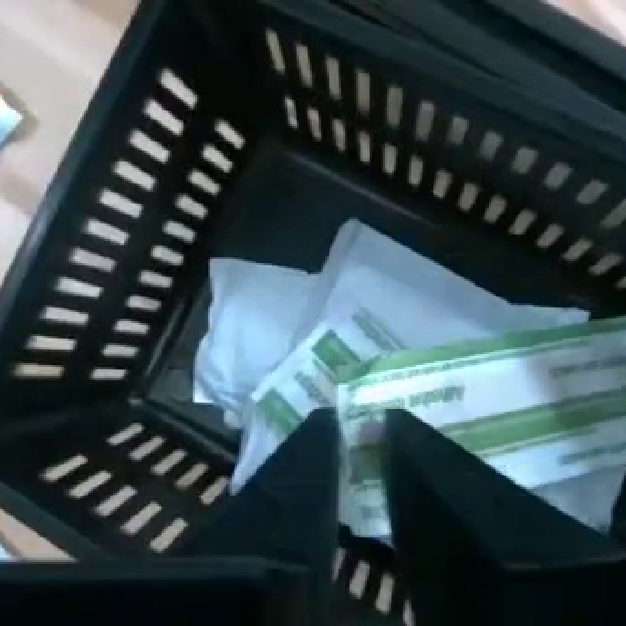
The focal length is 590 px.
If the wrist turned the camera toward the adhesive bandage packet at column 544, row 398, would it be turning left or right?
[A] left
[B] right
[B] right
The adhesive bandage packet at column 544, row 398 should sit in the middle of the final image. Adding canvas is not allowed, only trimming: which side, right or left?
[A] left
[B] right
[A] left
